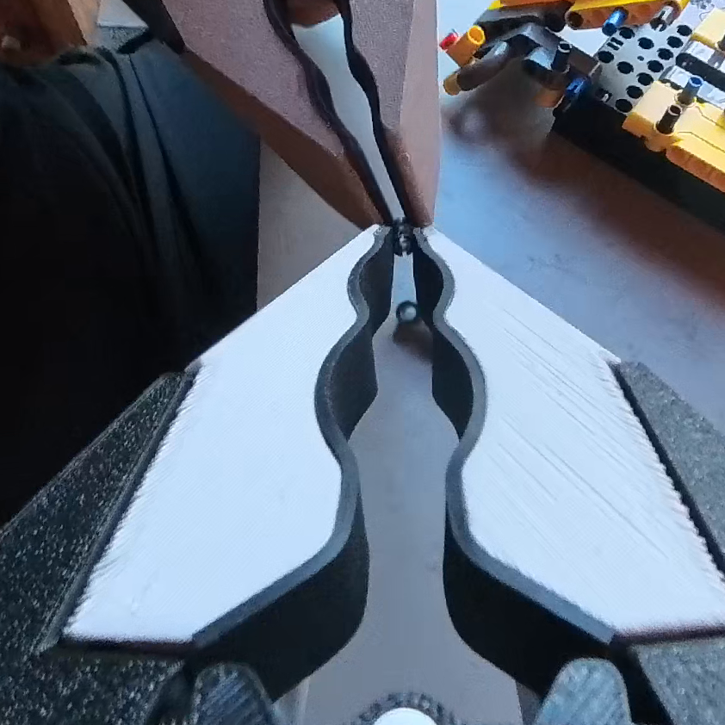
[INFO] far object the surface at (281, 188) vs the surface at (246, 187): The surface at (246, 187)
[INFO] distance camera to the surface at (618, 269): 0.229 m
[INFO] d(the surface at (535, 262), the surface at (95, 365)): 0.152 m
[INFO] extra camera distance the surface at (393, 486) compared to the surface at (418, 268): 0.070 m
